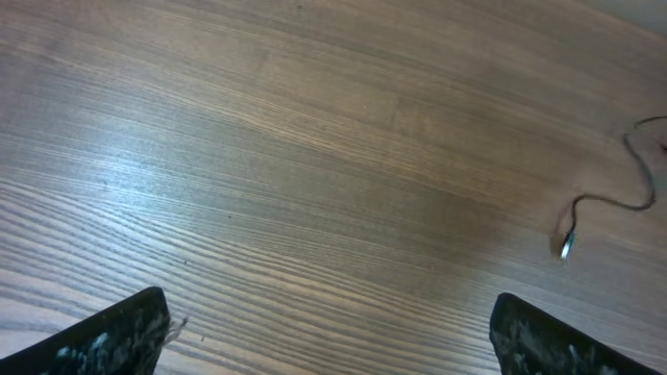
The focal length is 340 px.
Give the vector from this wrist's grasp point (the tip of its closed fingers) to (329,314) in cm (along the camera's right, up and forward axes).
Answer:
(-0.3, -8.6, 22.6)

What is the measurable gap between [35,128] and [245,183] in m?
0.20

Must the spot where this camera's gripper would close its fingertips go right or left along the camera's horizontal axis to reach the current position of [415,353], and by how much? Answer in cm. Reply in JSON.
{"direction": "right", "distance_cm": 8.0}

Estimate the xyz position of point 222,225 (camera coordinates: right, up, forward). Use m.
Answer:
(-0.107, -0.036, 0.325)

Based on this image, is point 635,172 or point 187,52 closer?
point 187,52

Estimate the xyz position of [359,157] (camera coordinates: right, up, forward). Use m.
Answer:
(0.028, 0.034, 0.375)

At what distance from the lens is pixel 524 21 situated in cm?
49.3

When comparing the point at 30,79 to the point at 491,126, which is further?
the point at 491,126

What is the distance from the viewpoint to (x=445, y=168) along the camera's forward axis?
15.47 inches

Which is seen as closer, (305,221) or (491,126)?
(305,221)

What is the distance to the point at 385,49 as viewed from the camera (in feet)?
1.40

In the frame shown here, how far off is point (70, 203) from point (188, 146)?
4.49 inches

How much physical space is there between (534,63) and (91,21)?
0.55 m

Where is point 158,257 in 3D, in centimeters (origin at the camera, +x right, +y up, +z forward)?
(-15.9, -6.3, 30.6)

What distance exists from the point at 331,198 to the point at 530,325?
0.28 metres

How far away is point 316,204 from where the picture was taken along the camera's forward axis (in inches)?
13.76

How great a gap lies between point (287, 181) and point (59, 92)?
0.24 meters

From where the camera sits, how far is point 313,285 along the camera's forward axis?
32.6cm

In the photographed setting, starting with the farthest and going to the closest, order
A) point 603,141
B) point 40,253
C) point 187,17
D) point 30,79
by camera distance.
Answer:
point 603,141, point 187,17, point 30,79, point 40,253

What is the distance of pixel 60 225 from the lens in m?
0.30

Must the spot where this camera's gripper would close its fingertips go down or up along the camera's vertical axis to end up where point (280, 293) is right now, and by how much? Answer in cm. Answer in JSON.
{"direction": "down", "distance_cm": 6.5}

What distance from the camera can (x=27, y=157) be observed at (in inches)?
12.12

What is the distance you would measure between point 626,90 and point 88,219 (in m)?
0.70

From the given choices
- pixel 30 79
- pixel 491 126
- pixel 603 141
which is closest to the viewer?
pixel 30 79

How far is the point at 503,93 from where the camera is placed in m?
0.44

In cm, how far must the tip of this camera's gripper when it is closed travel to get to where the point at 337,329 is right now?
24.4

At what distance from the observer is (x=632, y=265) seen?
1.331 feet
